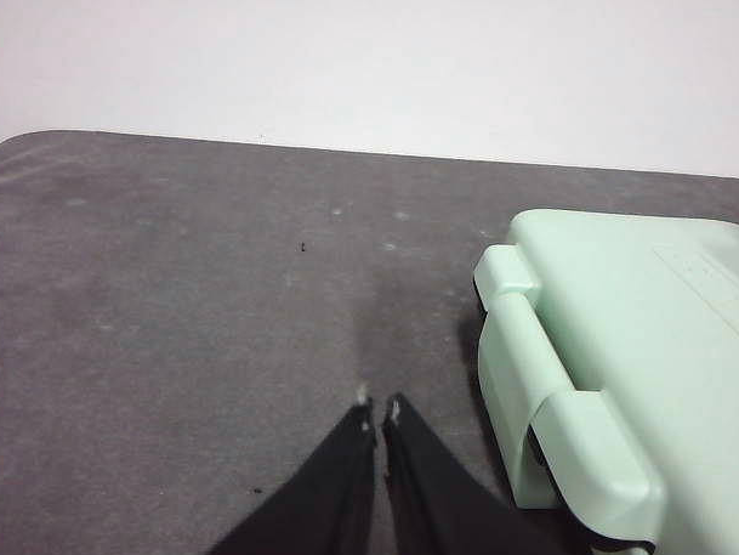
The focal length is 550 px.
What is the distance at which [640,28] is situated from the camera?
63.7 centimetres

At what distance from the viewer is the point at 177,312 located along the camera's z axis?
1.203 feet

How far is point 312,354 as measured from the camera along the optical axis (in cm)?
34.2

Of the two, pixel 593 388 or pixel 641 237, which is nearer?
pixel 593 388

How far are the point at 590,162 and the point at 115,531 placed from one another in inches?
27.04

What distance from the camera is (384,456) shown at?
0.913 ft

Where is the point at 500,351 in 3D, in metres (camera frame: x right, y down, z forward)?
(0.063, 0.036, 0.263)

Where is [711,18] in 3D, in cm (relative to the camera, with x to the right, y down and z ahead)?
(39.8, -30.1, 63.4)

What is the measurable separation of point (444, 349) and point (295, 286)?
0.402ft

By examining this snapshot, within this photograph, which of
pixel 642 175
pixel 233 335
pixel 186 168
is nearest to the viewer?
pixel 233 335

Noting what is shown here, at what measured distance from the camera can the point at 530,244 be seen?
31.0cm

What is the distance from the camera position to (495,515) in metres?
0.07

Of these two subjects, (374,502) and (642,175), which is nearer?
(374,502)

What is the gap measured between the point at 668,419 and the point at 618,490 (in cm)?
3.4

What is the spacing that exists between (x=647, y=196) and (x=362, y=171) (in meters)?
0.34

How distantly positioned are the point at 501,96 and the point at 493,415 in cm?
49.9

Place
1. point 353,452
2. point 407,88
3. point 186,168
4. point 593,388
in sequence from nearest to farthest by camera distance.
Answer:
point 353,452 < point 593,388 < point 186,168 < point 407,88

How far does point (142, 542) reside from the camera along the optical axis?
0.750 feet

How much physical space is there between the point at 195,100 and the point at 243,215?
0.23m

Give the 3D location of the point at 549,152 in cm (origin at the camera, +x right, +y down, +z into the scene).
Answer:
(23.5, -16.3, 71.8)

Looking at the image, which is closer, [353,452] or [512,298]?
[353,452]

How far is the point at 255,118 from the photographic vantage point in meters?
0.67

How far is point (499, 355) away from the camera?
0.27 m
